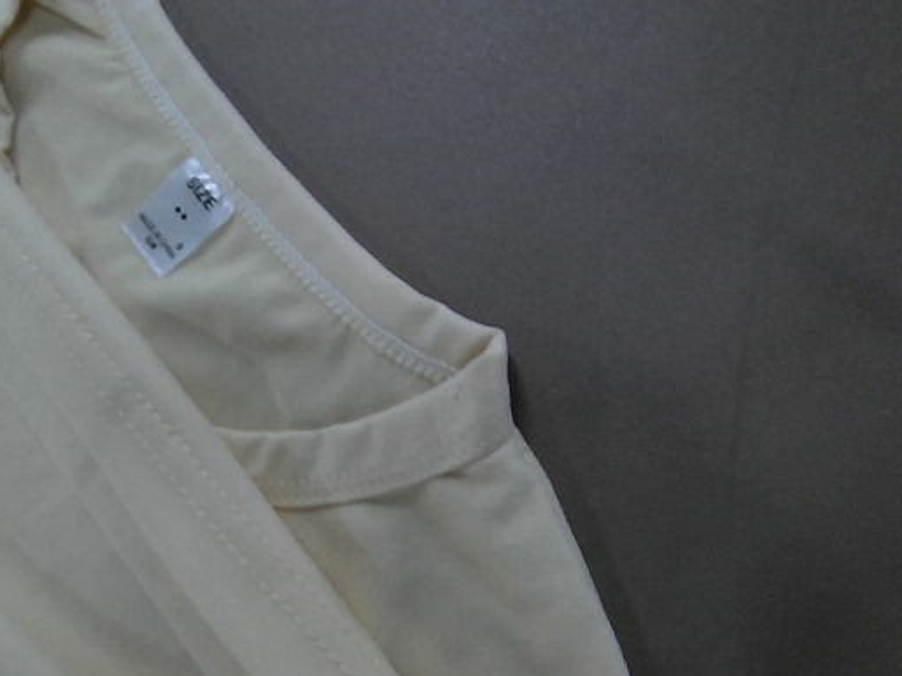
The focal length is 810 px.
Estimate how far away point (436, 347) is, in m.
0.180
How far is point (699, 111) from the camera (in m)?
0.168
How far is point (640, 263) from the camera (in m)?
0.170
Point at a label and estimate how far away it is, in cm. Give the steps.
Pixel: (190, 209)
Endpoints: (142, 252), (213, 182)
Size in the image = √((213 − 142)² + (252 − 182)²) = 100 px
Real size ≈ 2.5 cm
Distance = focal length × real size ÷ size in the image = 810 × 2.5 ÷ 100 = 20.2 cm
